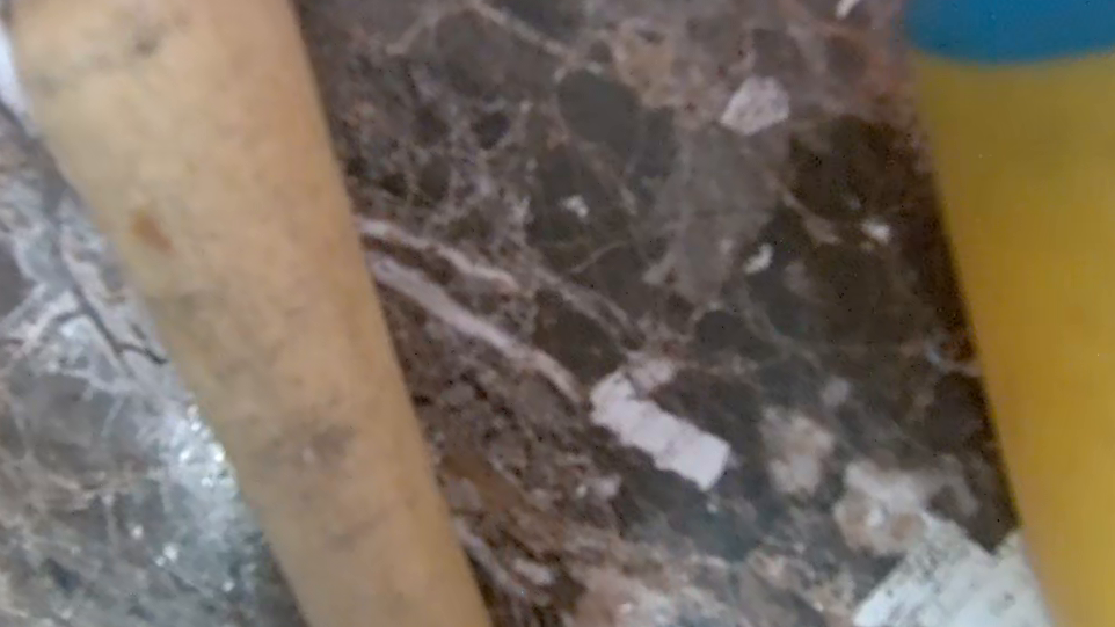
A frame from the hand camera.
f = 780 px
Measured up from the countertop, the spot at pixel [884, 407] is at 0mm.
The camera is 81mm above the countertop.
